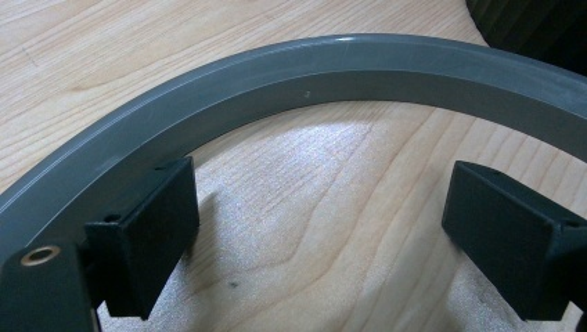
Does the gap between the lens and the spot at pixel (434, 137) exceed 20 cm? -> No.
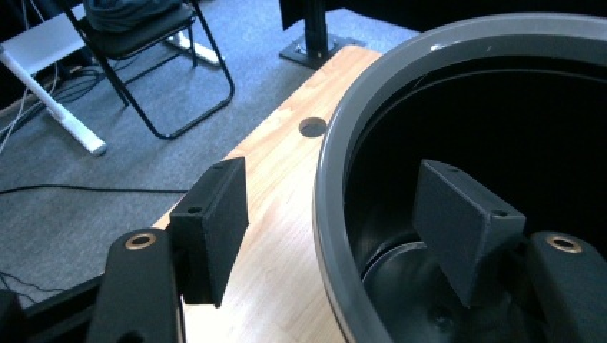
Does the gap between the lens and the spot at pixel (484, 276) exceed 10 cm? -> No.
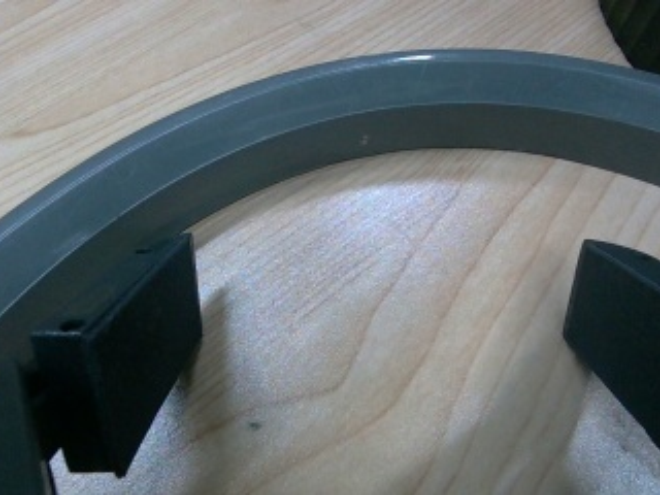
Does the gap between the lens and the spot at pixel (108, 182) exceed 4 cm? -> Yes.
